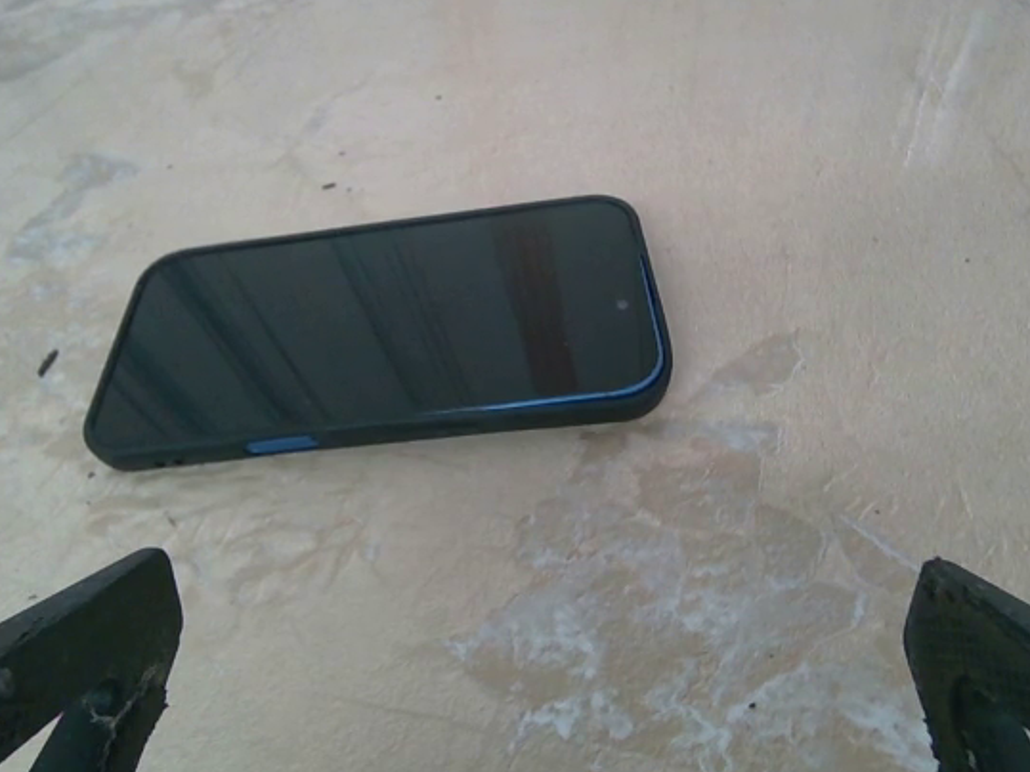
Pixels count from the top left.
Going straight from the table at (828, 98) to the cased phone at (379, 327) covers 0.180 m.
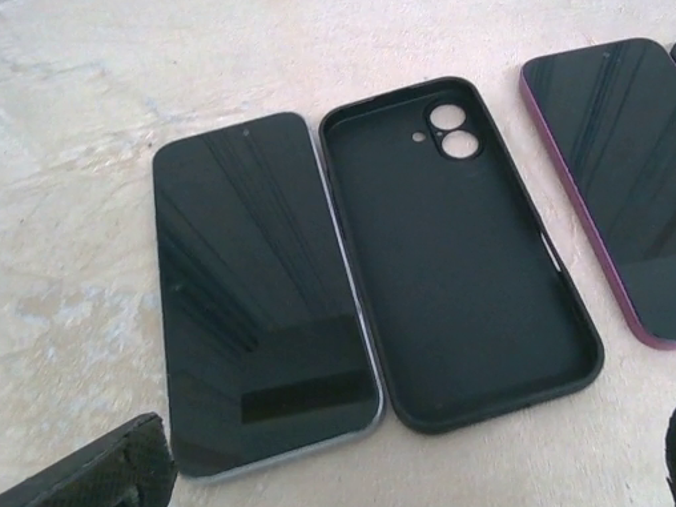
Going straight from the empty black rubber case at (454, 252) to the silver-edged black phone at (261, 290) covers 0.074 m.
